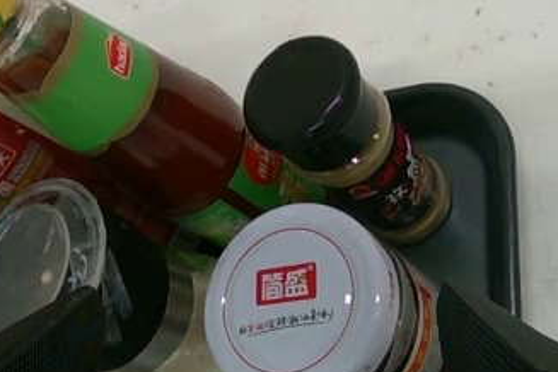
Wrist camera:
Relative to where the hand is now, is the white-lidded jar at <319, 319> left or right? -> right
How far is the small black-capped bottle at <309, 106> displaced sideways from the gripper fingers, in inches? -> right 0.4 in
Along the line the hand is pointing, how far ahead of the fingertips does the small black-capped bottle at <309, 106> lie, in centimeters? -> about 7.7 cm
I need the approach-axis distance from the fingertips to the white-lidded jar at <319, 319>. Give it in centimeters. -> about 1.8 cm
